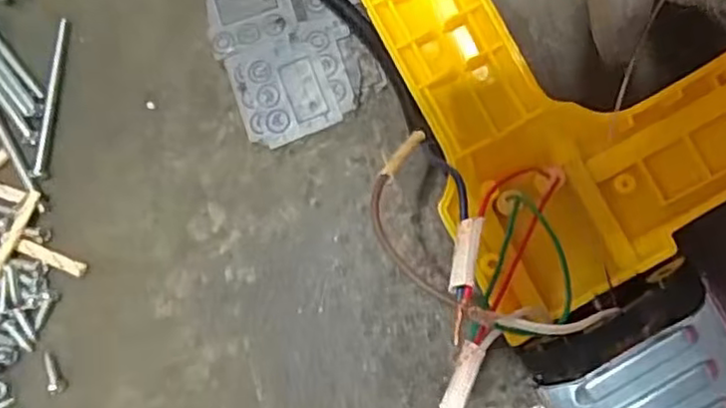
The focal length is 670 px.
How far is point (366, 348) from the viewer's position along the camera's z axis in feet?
0.78

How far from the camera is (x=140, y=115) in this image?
0.26 metres

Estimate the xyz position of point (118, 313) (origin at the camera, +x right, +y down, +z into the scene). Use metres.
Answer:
(-0.086, 0.038, 0.251)

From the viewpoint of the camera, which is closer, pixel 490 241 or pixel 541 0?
pixel 490 241

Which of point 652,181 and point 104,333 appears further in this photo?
point 104,333

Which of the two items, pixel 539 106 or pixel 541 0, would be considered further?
pixel 541 0

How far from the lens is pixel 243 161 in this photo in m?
0.25

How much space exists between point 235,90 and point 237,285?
0.237ft

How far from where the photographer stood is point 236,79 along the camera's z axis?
0.837ft

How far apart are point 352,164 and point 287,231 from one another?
0.111 ft

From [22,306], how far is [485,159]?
0.560 ft

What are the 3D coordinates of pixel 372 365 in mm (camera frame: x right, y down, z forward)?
(4, 55, 235)

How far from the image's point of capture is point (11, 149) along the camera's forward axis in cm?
26.2

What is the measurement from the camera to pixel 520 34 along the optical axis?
243 mm

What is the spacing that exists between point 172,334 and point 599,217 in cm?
15.4

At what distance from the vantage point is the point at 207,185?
0.25 m

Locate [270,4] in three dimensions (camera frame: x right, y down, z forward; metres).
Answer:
(-0.035, -0.078, 0.259)

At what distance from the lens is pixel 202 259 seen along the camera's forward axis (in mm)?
249

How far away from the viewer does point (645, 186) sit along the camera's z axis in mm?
222

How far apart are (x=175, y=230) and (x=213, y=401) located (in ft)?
0.20

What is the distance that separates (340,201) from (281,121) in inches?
1.48
